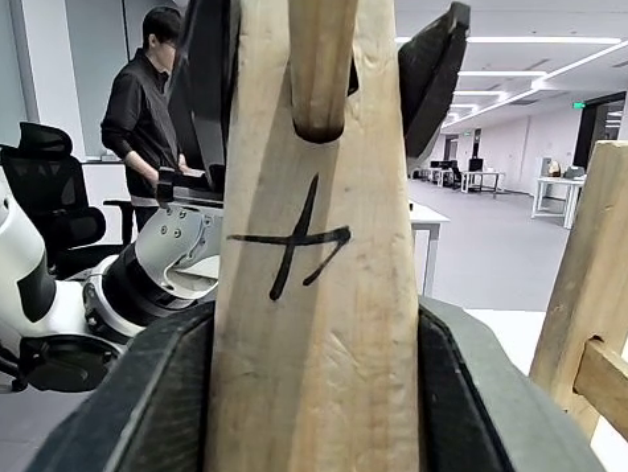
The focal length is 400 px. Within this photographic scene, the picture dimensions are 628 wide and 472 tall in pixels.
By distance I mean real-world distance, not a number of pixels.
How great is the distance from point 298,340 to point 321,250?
19mm

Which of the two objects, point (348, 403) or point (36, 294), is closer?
point (348, 403)

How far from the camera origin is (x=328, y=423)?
0.231 ft

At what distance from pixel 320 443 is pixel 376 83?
3.10 inches

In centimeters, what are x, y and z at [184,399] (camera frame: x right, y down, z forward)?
(-2.3, 2.9, 6.8)

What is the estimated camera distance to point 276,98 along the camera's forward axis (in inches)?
3.77

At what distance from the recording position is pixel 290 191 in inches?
3.45

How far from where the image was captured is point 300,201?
0.087 meters

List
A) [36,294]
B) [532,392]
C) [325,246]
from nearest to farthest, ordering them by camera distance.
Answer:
1. [532,392]
2. [325,246]
3. [36,294]

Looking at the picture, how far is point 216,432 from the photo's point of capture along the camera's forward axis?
0.072 metres

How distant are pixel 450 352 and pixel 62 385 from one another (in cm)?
34.7

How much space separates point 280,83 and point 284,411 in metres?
0.072

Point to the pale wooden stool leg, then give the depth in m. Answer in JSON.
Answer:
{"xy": [306, 386], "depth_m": 0.072}

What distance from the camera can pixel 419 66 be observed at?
10.1 centimetres

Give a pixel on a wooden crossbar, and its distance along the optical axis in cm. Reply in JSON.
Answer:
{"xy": [324, 29], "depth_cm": 7.5}

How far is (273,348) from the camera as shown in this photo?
7.5 cm

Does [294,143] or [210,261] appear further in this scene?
[210,261]

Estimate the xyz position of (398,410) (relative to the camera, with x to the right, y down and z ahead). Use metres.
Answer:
(0.016, 0.033, 0.072)

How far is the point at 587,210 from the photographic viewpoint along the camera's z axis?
21.2cm
